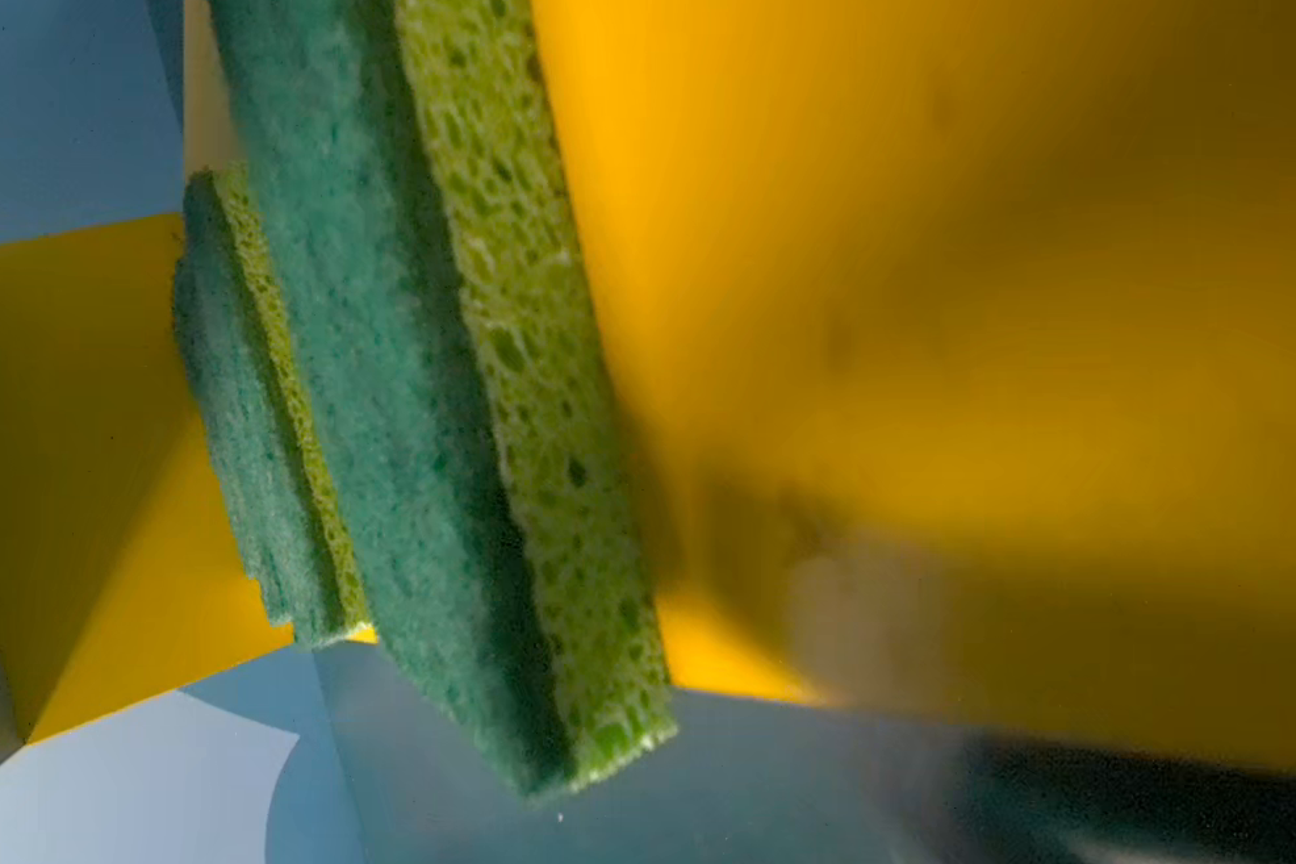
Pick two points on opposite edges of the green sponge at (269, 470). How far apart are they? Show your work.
Actual span ≈ 11.7 cm
Endpoints: (189, 185), (318, 642)
Apparent span = √((318 - 189)² + (642 - 185)²) = 475 px
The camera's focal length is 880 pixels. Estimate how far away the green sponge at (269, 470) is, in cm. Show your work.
Distance = focal length × actual span / apparent span = 880 × 11.7 / 475 = 21.7 cm
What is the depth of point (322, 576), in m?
0.209
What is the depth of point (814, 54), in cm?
6.1
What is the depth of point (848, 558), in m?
0.073
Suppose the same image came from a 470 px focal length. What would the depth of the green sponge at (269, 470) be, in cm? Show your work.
Distance = focal length × actual span / apparent span = 470 × 11.7 / 475 = 11.6 cm
